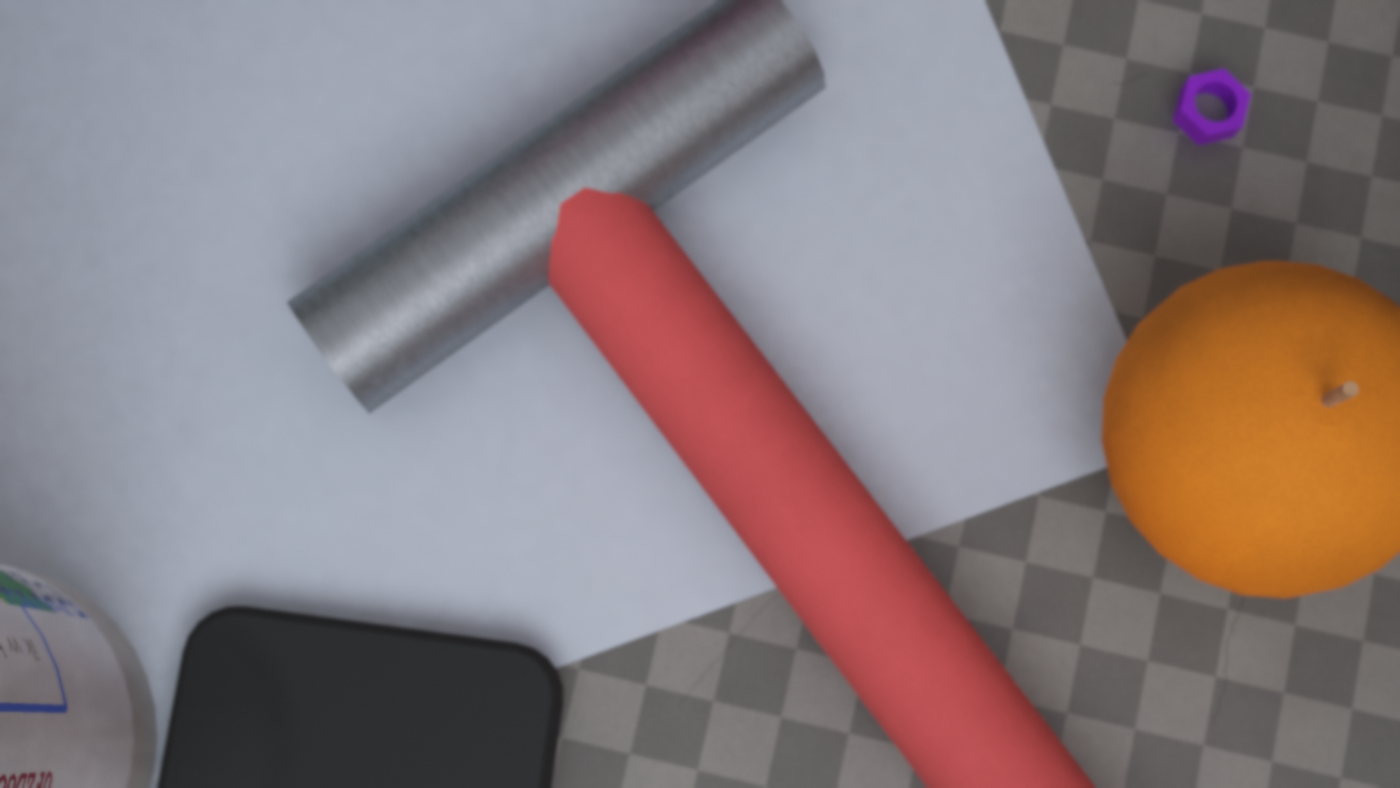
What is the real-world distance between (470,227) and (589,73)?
5.3 centimetres

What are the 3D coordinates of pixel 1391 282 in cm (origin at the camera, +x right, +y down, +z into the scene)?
(14.0, -2.3, 35.5)

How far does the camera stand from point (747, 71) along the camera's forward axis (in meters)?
0.335

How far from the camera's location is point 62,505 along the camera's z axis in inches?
13.57

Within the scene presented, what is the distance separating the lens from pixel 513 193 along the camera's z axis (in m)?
0.329

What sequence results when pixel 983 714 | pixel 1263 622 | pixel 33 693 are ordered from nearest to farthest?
pixel 33 693 < pixel 983 714 < pixel 1263 622

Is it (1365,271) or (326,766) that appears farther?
(1365,271)

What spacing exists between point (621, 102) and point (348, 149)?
0.062 meters

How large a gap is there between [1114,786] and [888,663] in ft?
0.185

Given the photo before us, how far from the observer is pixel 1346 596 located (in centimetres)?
34.3

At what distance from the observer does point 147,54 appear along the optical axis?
362 mm

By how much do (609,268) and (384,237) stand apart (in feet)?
0.144

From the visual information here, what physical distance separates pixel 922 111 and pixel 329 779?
177 millimetres

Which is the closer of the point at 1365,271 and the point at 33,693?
the point at 33,693

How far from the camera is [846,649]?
0.320 m

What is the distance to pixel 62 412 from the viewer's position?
34.8 cm

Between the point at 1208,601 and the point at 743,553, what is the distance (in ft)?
0.300

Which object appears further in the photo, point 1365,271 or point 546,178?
point 1365,271

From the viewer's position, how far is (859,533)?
1.049 feet

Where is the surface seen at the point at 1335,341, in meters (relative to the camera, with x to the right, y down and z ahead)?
(0.107, -0.009, 0.295)

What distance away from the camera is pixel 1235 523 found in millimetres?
298

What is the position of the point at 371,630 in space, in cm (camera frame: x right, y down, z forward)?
(-6.2, 4.5, 33.2)

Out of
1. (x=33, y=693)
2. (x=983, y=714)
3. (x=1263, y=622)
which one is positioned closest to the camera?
(x=33, y=693)
